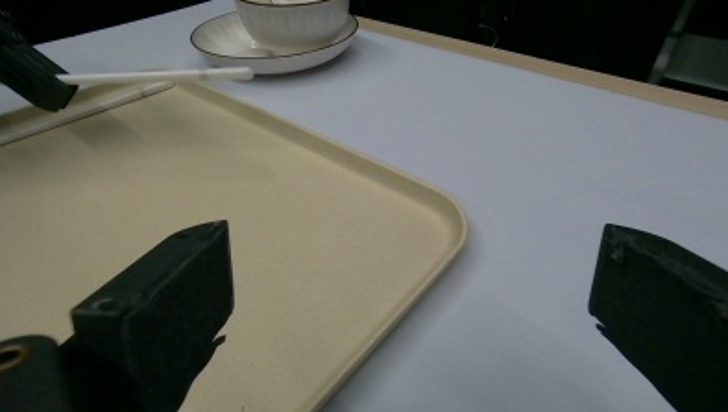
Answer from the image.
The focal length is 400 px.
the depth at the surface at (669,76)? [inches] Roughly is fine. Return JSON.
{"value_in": 54}
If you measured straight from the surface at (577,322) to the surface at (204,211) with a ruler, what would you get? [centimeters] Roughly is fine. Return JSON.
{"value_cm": 22}
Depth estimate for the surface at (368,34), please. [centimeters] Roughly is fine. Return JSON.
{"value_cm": 49}
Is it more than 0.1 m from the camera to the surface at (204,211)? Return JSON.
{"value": true}
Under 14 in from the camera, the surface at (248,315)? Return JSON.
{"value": true}
